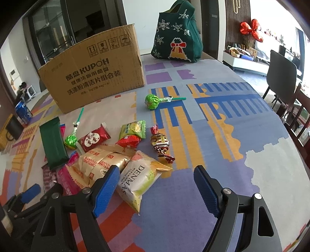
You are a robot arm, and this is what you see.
Prompt: is the knitted green bag at (176, 38) more distant from the lens than the gold crinkled biscuit bag at (100, 162)
True or false?
Response: True

Prompt: distance the gold crinkled biscuit bag at (100, 162) and the red square packet at (95, 140)
Tell me briefly.
Response: Somewhere around 6.2 centimetres.

Prompt: From this vantage point, how far off is the light green packet at (134, 129)? Answer in a sentence.
Response: That's 16.4 centimetres.

Prompt: Camera-to-puffy white-and-yellow bag marked DENMAS at (139, 180) range? Answer in a sentence.
Response: The camera is 10.6 centimetres from the puffy white-and-yellow bag marked DENMAS at (139, 180).

Prompt: Determine whether the red square packet at (95, 140) is positioned at a distance of less than 40 centimetres from the camera. True or false?
Response: True

